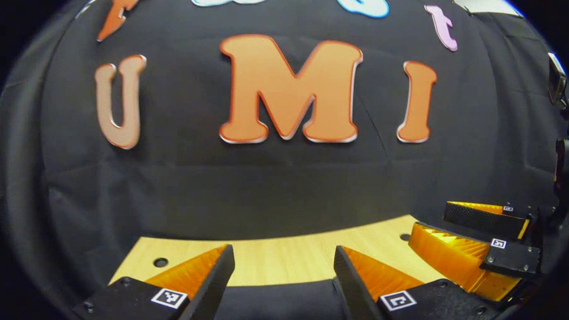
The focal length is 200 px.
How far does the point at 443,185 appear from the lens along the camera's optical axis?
1.980ft

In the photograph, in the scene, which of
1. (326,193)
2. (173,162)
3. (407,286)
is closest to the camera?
(407,286)

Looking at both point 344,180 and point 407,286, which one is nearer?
point 407,286

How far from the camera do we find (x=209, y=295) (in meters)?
0.075

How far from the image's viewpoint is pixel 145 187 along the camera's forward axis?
361 millimetres

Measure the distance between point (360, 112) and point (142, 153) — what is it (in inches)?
18.84

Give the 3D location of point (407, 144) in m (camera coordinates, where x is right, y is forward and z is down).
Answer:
(0.349, 0.494, -0.053)

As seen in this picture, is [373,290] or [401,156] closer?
[373,290]

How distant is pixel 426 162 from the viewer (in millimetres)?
551

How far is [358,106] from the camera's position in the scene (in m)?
0.411

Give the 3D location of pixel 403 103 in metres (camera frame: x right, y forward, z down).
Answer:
(0.308, 0.434, -0.168)

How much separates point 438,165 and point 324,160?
483 mm

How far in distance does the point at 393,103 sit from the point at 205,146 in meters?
0.446

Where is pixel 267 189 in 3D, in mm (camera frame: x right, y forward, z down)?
(-38, 446, 75)

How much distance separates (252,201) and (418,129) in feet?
1.666

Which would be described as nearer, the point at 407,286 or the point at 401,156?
the point at 407,286

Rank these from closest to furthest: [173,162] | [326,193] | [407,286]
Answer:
[407,286], [173,162], [326,193]

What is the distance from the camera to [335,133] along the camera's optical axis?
1.390ft

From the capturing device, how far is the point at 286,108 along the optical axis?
375mm

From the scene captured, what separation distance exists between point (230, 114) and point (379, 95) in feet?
1.101

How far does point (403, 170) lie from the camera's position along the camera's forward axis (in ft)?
1.755

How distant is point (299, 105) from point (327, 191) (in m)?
0.254

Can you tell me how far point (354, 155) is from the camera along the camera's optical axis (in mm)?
464
